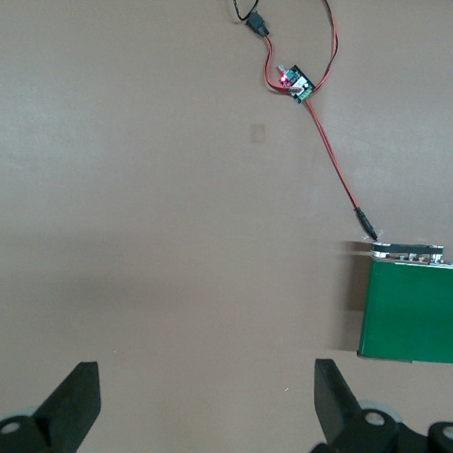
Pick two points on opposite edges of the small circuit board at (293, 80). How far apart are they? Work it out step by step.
Physical span ≈ 6.6 cm
Edges: (279, 65), (308, 96)
Span in the image = √((308 - 279)² + (96 - 65)²) = 42 px
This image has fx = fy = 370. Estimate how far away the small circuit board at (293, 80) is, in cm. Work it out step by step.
Distance from the camera = focal length · physical span / span in the image = 370 · 6.6 / 42 = 58.1 cm
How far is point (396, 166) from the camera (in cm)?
58.6
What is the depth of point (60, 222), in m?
0.599
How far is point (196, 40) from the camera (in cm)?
56.2
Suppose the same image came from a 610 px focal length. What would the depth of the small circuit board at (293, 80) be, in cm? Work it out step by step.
Distance from the camera = focal length · physical span / span in the image = 610 · 6.6 / 42 = 95.9 cm
